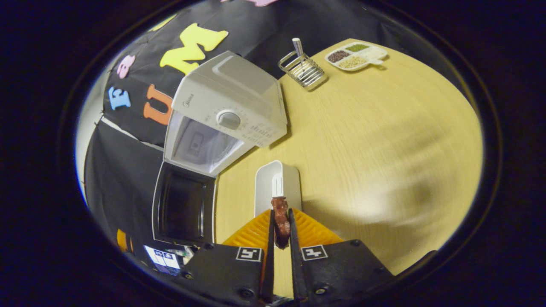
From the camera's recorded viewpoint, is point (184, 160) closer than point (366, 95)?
No

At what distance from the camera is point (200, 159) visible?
49.0 cm

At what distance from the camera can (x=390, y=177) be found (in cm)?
13.4

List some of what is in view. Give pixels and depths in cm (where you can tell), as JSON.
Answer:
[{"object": "pale wooden table", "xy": [375, 140], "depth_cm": 16.9}, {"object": "white oblong plastic dish", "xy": [277, 187], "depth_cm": 24.7}, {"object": "wire rack", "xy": [302, 68]}]

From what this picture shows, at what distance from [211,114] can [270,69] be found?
1.634 feet

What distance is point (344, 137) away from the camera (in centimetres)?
21.5

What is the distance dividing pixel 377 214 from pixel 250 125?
276 millimetres

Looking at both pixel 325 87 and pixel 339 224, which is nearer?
pixel 339 224

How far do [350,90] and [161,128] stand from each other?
1.124 metres

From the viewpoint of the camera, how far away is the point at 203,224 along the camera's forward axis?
40.9 centimetres

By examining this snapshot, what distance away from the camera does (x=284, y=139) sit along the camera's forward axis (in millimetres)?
331

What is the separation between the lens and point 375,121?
0.176 m

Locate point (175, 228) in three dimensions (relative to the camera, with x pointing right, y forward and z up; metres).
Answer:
(-0.371, 0.328, -0.297)

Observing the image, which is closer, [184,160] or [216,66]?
[216,66]

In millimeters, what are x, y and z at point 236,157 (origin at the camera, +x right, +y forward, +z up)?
(-131, 445, -2)

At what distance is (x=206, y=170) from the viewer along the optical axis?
501 millimetres

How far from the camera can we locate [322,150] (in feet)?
0.789

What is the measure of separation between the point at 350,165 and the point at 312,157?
0.080 m
